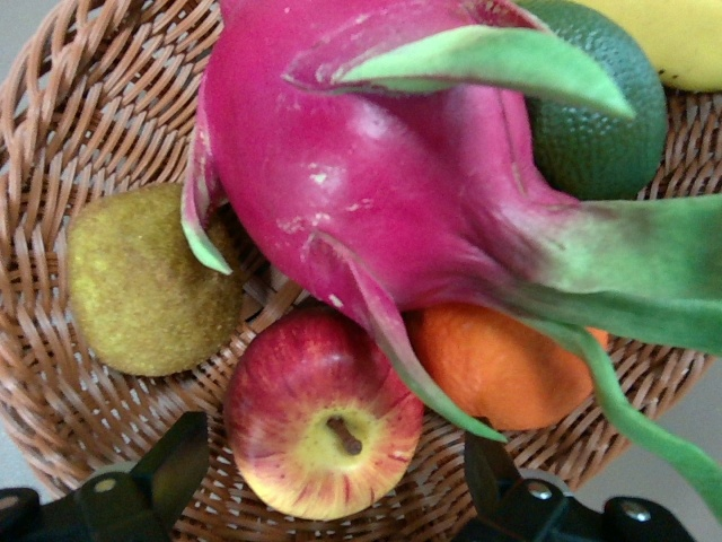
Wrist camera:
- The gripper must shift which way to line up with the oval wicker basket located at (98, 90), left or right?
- left
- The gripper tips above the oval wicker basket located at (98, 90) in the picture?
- no
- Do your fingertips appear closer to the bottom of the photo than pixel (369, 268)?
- yes
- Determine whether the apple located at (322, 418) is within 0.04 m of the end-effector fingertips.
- yes
